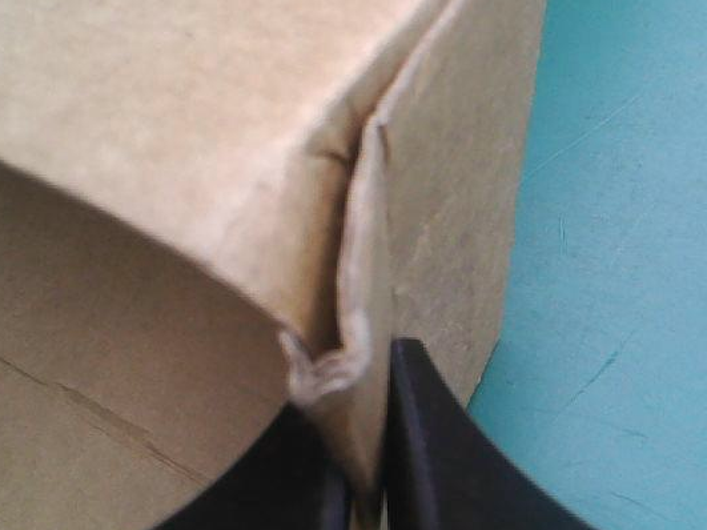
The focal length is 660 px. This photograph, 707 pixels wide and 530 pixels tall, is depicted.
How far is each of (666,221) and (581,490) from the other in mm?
104

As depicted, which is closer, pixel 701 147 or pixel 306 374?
pixel 306 374

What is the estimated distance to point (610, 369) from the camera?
0.236 metres

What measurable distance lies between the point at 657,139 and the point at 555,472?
137mm

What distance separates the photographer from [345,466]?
0.265 feet

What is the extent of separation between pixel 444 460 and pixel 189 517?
3.0 cm

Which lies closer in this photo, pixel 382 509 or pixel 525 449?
pixel 382 509

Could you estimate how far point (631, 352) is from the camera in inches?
9.31

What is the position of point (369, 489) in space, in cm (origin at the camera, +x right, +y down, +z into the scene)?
(0.2, 3.0, 9.2)

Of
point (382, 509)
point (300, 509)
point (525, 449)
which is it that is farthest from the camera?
point (525, 449)

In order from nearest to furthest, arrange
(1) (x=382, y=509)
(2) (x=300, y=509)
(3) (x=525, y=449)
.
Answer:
(2) (x=300, y=509) < (1) (x=382, y=509) < (3) (x=525, y=449)

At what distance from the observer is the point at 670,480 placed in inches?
8.63

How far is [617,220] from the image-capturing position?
255 millimetres

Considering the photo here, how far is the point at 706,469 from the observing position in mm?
218

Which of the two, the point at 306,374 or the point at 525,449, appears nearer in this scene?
the point at 306,374

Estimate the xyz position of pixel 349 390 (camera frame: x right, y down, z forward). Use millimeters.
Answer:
(0, 14, 77)

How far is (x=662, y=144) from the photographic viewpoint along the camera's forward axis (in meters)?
0.261

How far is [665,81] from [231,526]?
10.58 inches

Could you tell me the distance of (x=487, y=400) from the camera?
24.3 centimetres

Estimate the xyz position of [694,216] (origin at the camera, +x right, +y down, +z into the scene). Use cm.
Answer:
(12.9, -1.9, 24.8)

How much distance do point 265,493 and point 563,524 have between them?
0.102 ft

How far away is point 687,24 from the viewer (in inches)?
10.93

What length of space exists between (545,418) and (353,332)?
0.574 ft
